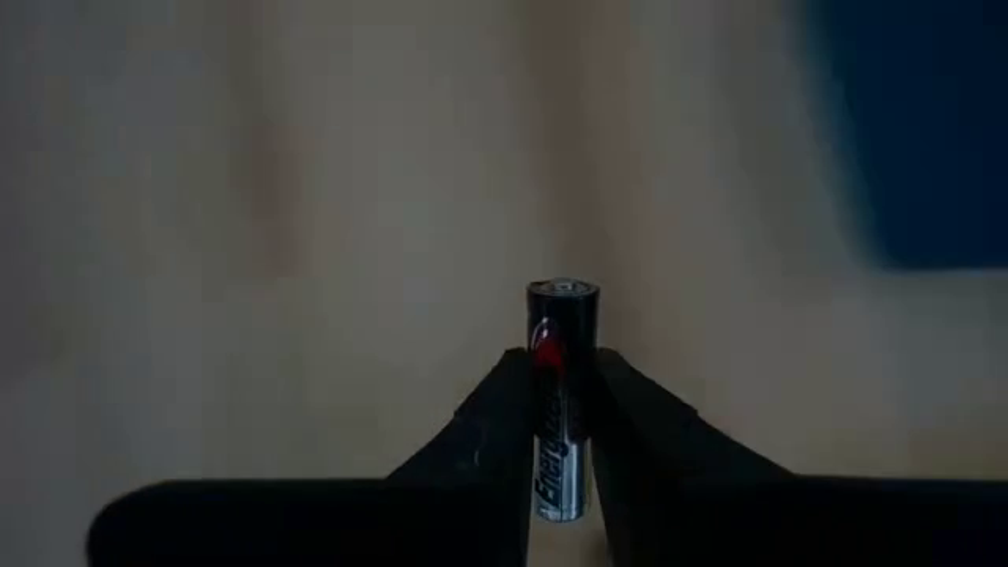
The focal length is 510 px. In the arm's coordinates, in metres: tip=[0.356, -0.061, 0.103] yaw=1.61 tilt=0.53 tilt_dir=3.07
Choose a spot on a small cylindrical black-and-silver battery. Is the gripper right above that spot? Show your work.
Small cylindrical black-and-silver battery: pixel (561, 394)
Spot straight below the gripper: (517, 371)
Error right in the image ≈ -0.002 m
Error up in the image ≈ -0.004 m
Image right, in the arm's axes = (cos(yaw), sin(yaw)) = (cos(1.61), sin(1.61)) = (-0.039, 0.999)
Image up, in the arm's axes = (-sin(yaw), cos(yaw)) = (-0.999, -0.039)
Move = error right · image right + error up · image up = -0.002 · (-0.039, 0.999) + (-0.004) · (-0.999, -0.039) = (0.004, -0.002) m
Goal = tip + move = (0.356, -0.061) + (0.004, -0.002) = (0.360, -0.063) m
Length of the move = √(0.004² + (-0.002)²) = 0.004 m
Lined up (within 0.02 m)? 0.004 < 0.02, so yes
